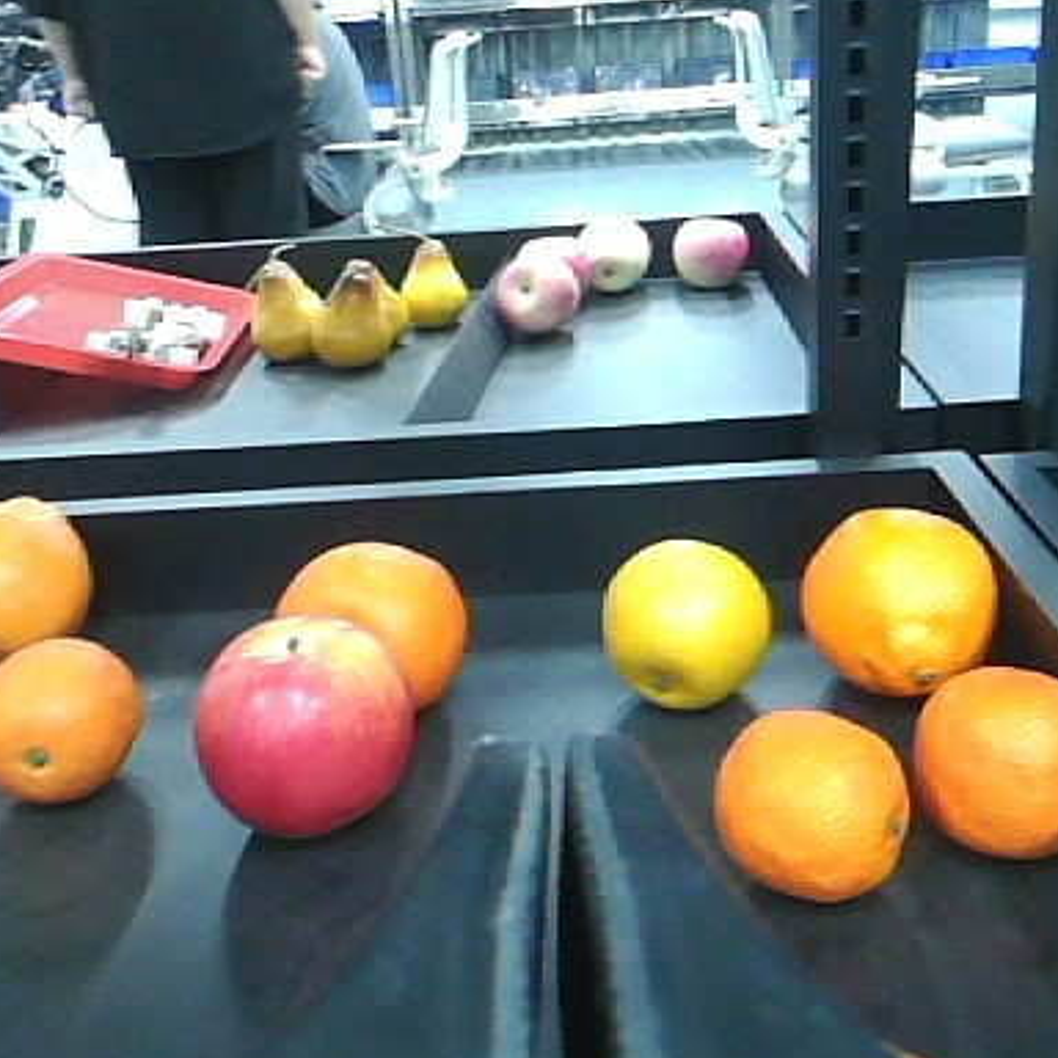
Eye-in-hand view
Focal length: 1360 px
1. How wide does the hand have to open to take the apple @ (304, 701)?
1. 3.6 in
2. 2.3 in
1
